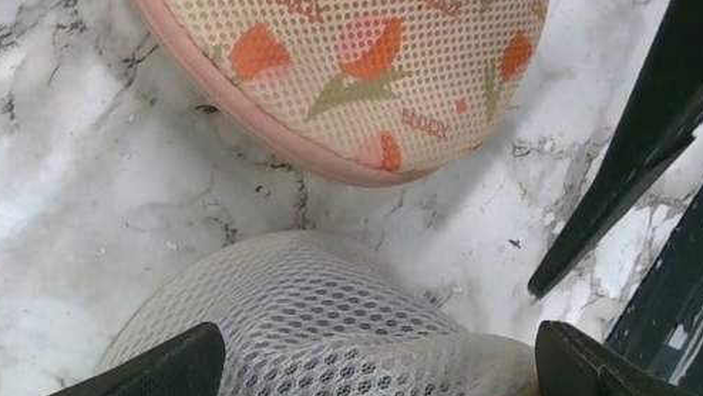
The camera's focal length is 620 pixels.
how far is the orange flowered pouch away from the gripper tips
12.2 cm
